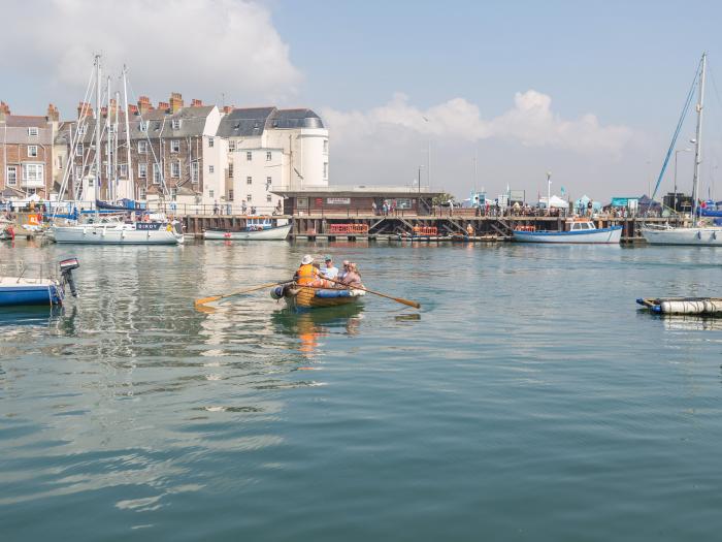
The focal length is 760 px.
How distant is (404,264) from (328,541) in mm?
44371

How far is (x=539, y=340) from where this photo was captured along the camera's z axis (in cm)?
2205

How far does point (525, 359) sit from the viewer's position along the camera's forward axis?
18.8m

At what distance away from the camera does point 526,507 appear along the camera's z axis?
9.43 metres

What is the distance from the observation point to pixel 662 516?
920 cm

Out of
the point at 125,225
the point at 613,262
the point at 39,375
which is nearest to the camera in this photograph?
the point at 39,375

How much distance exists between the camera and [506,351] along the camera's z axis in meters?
20.0

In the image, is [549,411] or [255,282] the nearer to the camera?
[549,411]

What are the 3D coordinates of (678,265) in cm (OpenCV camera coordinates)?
(2270, -37, 5469)

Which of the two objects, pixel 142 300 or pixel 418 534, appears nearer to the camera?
pixel 418 534

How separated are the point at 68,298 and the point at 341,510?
973 inches

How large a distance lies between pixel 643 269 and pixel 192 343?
1489 inches

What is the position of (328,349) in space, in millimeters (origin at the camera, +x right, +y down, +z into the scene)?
(-858, 2069, 20172)

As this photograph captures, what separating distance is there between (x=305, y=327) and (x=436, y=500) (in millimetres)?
14581

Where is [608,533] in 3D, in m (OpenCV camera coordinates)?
(2.83, 3.00, 8.74)

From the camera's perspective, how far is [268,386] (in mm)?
15602

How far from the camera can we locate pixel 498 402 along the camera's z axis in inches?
567

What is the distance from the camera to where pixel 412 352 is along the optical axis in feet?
64.8

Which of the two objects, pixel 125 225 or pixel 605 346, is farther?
pixel 125 225

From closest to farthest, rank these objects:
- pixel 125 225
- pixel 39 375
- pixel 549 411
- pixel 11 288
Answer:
pixel 549 411 < pixel 39 375 < pixel 11 288 < pixel 125 225

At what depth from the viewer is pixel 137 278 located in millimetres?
40938

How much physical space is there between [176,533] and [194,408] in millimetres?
5284

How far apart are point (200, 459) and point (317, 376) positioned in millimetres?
5933
